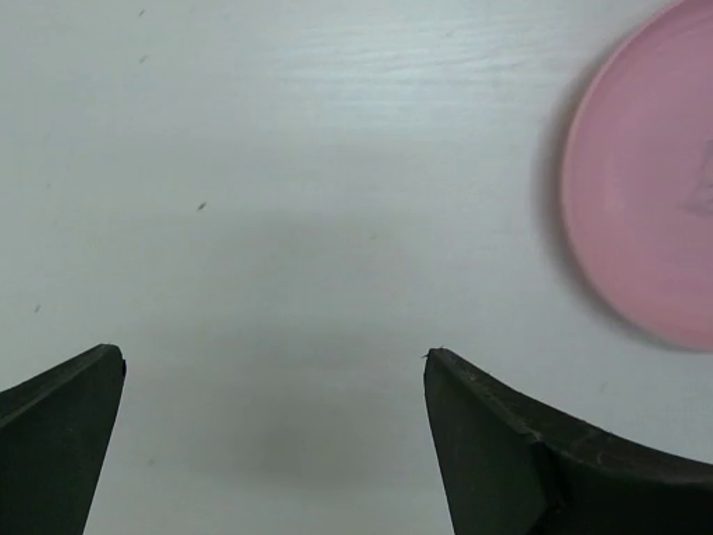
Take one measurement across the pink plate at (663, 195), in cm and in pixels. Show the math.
Physical size ~ 17.5 cm
Edges: (652, 18), (652, 333)
Size in pixels = 333 - 18 = 315 px
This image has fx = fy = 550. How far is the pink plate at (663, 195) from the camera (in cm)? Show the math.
Distance from the camera = focal length * physical size / size in pixels = 550 * 17.5 / 315 = 30.6 cm
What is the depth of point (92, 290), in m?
0.363
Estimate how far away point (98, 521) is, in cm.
39.5
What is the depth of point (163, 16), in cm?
32.6
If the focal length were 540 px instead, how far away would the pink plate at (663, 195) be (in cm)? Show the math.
Distance from the camera = focal length * physical size / size in pixels = 540 * 17.5 / 315 = 30.0 cm
